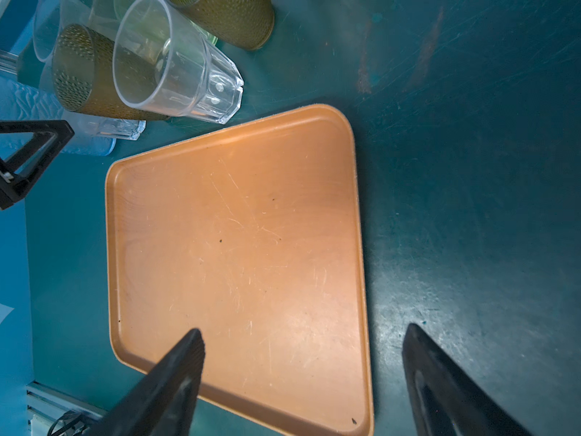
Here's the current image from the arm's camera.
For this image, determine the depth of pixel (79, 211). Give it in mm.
In this image, the depth of pixel (79, 211) is roughly 451 millimetres.
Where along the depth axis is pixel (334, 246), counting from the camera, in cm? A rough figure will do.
In this image, the depth of pixel (334, 246) is roughly 21 centimetres.
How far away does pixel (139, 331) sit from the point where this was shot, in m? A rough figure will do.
The estimated depth of pixel (139, 331) from the camera is 0.36 metres.
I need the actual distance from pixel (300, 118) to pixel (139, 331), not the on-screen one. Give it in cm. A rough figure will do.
The segment joining pixel (300, 118) and pixel (139, 331) has a length of 35 centimetres.
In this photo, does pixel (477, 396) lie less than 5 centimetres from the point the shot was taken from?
nope
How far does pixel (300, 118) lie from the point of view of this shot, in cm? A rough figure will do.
Pixel (300, 118) has a depth from the camera of 22 centimetres.
